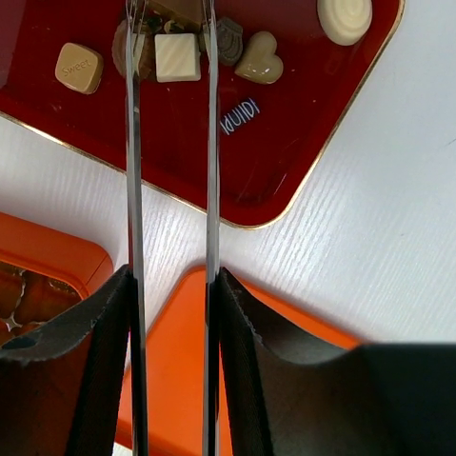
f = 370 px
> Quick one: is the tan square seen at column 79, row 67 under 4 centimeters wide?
Yep
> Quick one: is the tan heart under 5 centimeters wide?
Yep
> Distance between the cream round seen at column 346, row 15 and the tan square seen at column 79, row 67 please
I'd say 15.6 centimeters.
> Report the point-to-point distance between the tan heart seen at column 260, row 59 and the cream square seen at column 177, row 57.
That's roughly 4.8 centimeters.
